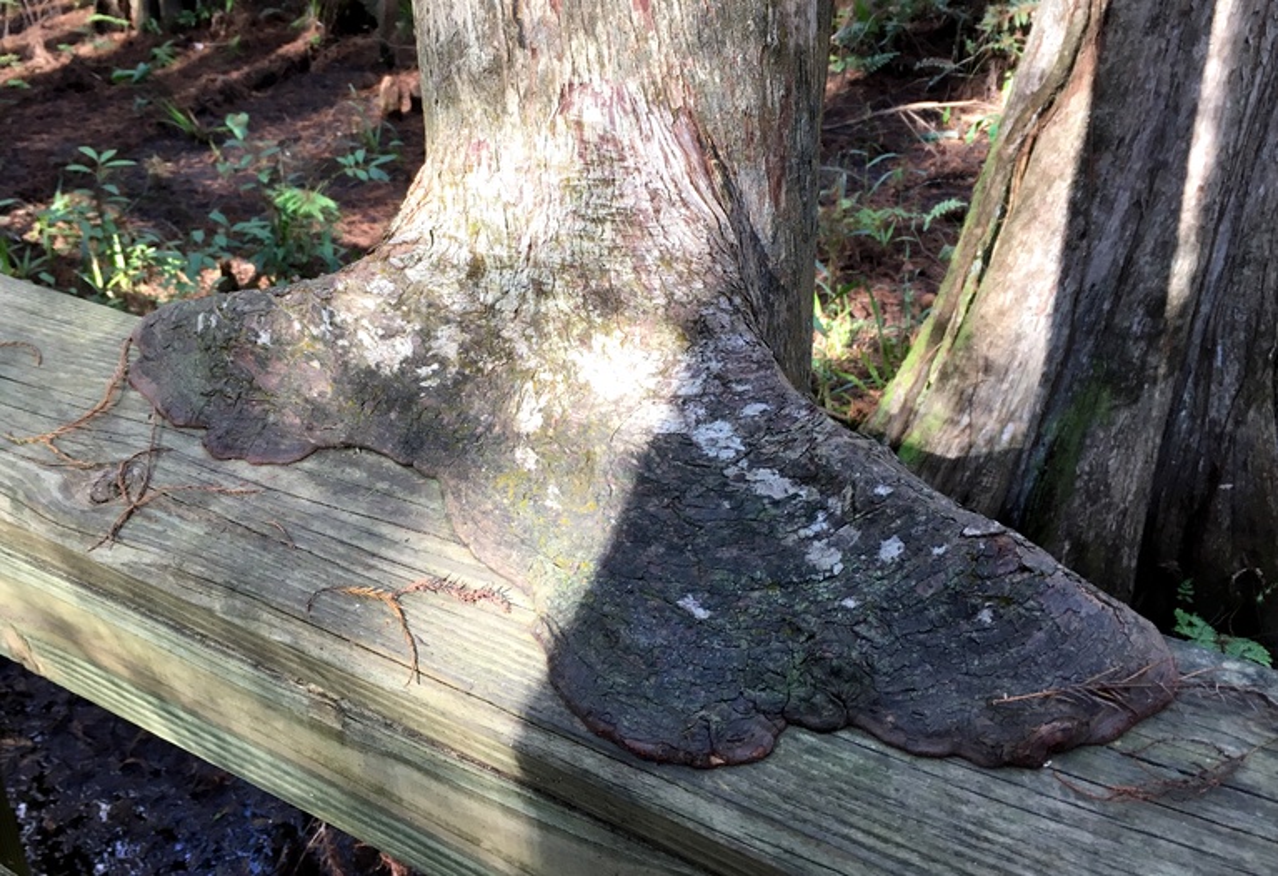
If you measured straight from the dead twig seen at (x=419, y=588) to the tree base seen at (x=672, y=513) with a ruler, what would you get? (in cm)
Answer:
10.6 cm.
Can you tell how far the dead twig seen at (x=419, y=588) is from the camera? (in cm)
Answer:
53.8 cm.
